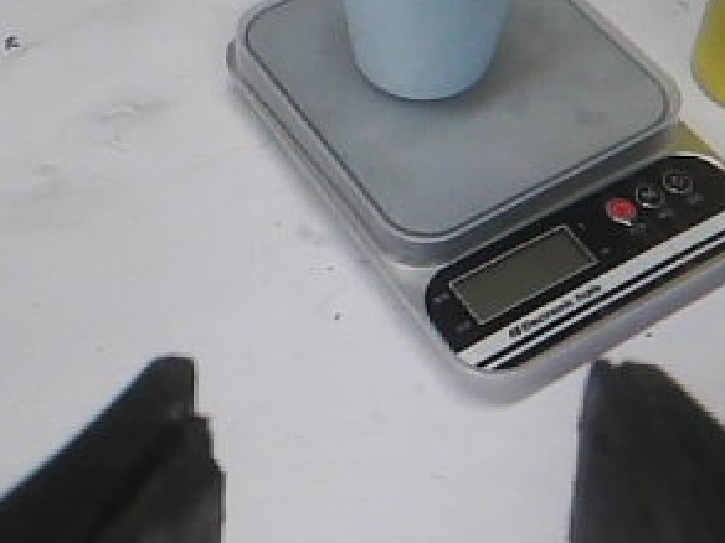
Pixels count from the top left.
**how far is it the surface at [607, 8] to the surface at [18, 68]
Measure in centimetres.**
27.1 cm

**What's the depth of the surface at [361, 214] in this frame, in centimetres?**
The camera is 45.2 cm from the surface at [361, 214].

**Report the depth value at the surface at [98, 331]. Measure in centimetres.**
It's 45.8 cm away.

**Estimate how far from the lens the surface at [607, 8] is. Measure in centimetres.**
That's 56.6 cm.

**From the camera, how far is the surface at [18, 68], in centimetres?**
Roughly 53.9 cm.

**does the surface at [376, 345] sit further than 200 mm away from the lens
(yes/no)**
Yes

